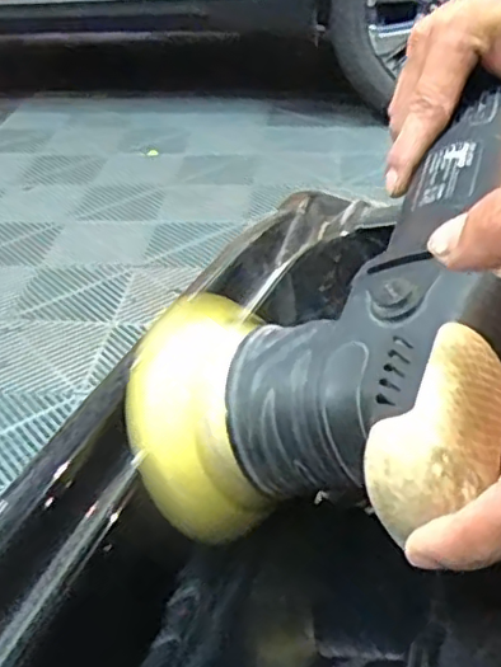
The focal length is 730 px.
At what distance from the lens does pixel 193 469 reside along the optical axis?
312mm

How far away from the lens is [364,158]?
1790 millimetres

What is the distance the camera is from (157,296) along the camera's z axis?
51.50 inches

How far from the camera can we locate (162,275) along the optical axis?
1360 mm

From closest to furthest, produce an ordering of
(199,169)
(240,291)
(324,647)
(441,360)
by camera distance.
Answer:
(441,360) → (324,647) → (240,291) → (199,169)

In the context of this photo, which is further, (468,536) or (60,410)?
(60,410)

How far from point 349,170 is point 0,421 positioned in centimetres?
108.5

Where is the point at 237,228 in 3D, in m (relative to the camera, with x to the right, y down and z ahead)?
(-0.028, -0.221, 1.544)

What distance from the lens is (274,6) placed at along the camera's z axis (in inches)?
70.44

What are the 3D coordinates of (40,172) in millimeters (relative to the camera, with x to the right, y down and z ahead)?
(-504, -387, 1753)

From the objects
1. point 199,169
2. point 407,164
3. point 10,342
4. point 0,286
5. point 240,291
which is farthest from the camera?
point 199,169

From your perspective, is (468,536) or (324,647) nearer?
(468,536)

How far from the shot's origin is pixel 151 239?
1.479 meters

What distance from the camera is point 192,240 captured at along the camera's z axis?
57.95 inches

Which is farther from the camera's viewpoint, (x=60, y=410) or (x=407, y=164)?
(x=60, y=410)

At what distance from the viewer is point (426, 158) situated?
371 millimetres

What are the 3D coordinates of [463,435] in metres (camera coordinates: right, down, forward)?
(0.069, 0.033, 0.240)

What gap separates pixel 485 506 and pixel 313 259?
30.0 centimetres

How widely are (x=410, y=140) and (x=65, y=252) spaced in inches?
45.12

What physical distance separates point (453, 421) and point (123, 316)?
104.2 centimetres

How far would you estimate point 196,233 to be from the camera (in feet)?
4.947

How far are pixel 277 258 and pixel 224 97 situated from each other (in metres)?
1.567

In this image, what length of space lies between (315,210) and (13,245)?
1.028 meters
